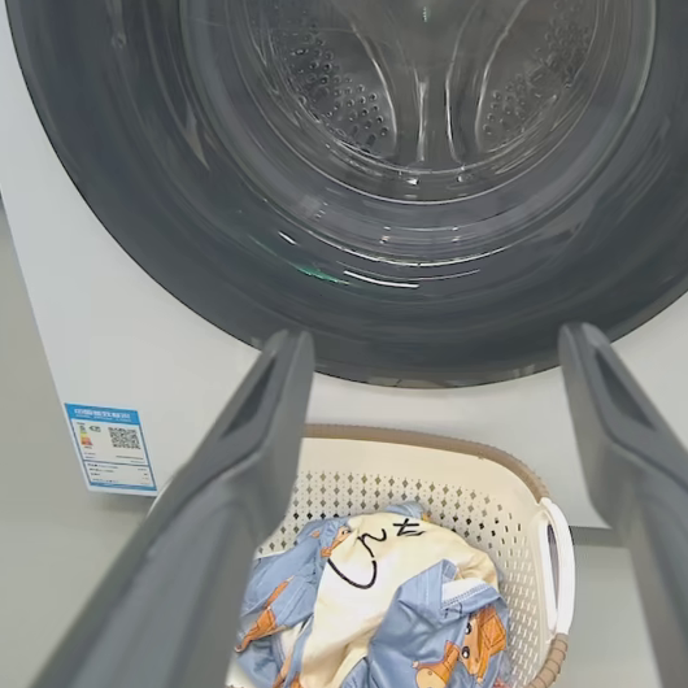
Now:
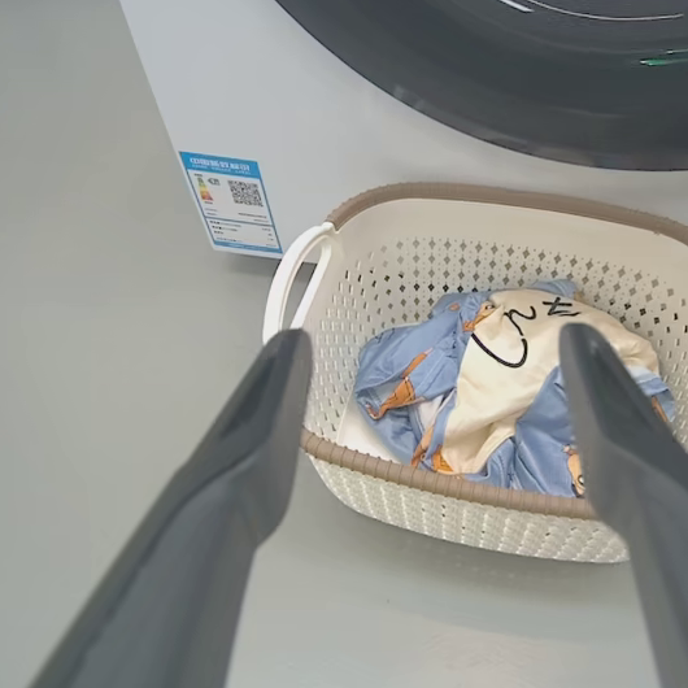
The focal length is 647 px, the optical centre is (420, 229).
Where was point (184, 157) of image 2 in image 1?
[69, 408]
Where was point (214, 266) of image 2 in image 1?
[88, 507]
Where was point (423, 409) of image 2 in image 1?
[284, 637]
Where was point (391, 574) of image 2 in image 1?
out of view
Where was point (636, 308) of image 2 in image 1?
[476, 523]
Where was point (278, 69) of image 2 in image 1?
[163, 329]
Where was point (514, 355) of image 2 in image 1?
[365, 576]
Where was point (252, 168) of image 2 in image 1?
[132, 416]
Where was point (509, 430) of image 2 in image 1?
[363, 650]
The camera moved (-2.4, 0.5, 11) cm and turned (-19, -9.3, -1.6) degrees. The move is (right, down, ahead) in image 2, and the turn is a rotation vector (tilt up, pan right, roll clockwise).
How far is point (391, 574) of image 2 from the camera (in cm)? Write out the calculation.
Same point in image 1: out of view, so can't triangulate
Estimated depth ≈ 41.9 cm
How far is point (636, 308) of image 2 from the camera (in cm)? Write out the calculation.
Same point in image 1: (476, 523)
Lens distortion: small
Without the rotation = (476, 523) rotated by (19, 9.3, 1.6) degrees = (570, 297)
Disparity in x = 570 - 636 = -66 px
Pixels from centre = 570 - 420 = 150 px
Depth = (focal length × move right - pixels from centre × move ahead) / disparity = (647 × (-2.4) - 150 × 11) / (-66) = (-1552.8 - 1650) / (-66) = -3202.8 / (-66) = 48.5 cm
